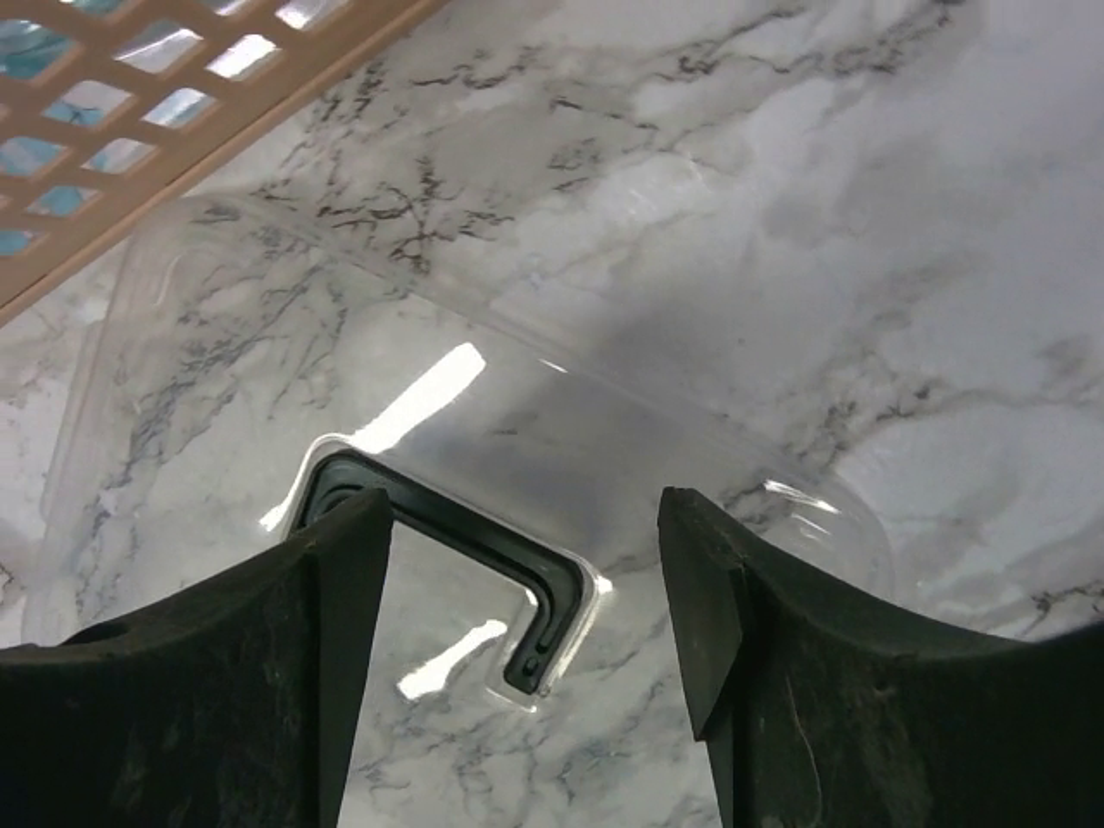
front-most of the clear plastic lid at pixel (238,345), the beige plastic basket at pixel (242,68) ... the beige plastic basket
